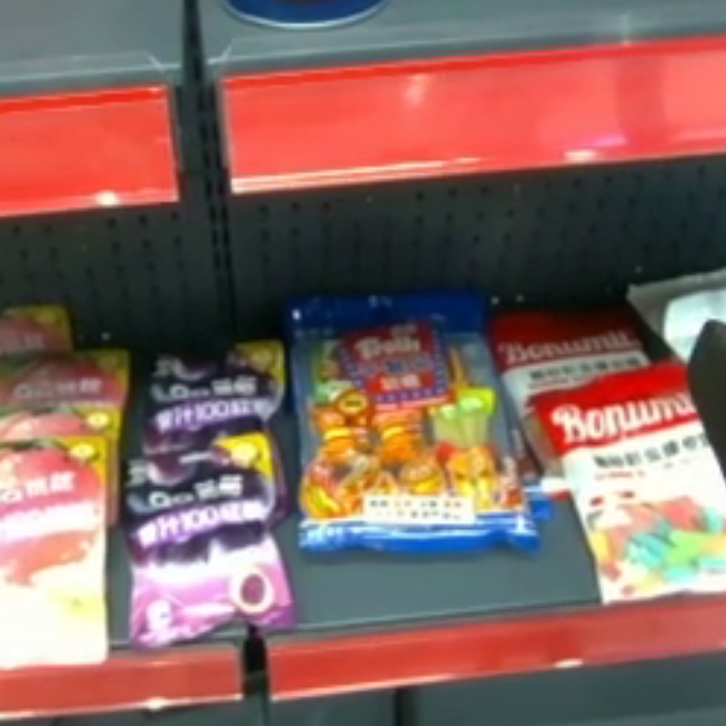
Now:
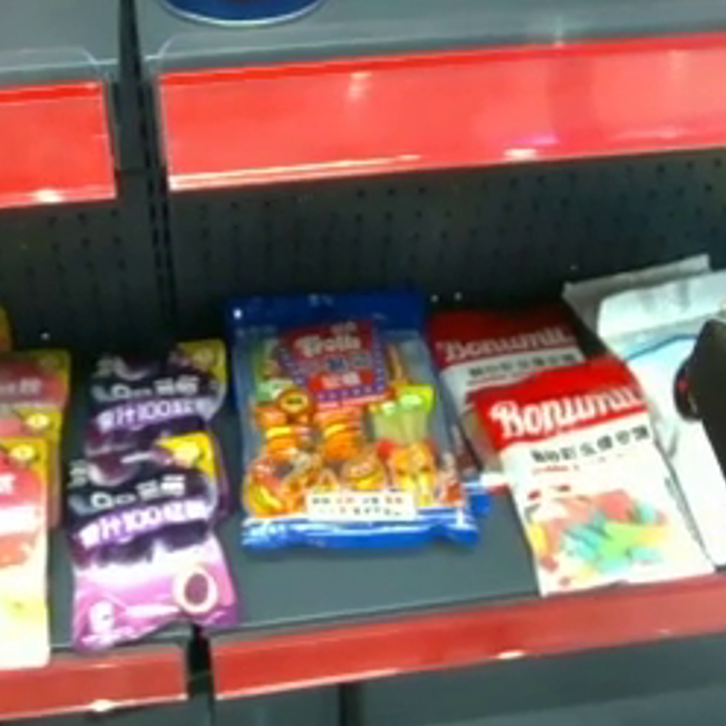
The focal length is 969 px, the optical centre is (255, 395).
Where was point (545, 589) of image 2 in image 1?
[608, 597]
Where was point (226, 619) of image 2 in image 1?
[282, 620]
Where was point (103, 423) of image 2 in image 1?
[162, 422]
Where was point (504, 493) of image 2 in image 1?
[566, 498]
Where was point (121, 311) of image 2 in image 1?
[181, 312]
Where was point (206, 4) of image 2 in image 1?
[269, 7]
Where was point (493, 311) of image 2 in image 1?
[555, 313]
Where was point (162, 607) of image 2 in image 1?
[218, 607]
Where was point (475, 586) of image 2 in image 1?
[536, 593]
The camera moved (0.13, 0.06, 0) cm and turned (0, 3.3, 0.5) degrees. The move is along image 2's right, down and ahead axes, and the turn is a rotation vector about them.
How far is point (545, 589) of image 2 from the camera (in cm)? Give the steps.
Same point in image 1: (608, 597)
Lens distortion: small
Without the rotation = (608, 597) rotated by (0, -3.3, -0.5) degrees = (548, 590)
Disparity in x = 548 - 545 = 3 px, too small to triangulate
Depth by eye ≈ 68.2 cm
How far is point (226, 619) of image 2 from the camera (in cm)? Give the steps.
Same point in image 1: (282, 620)
Lens distortion: small
Without the rotation = (282, 620) rotated by (0, -3.3, -0.5) degrees = (228, 620)
Disparity in x = 228 - 226 = 2 px, too small to triangulate
Depth by eye ≈ 66.1 cm
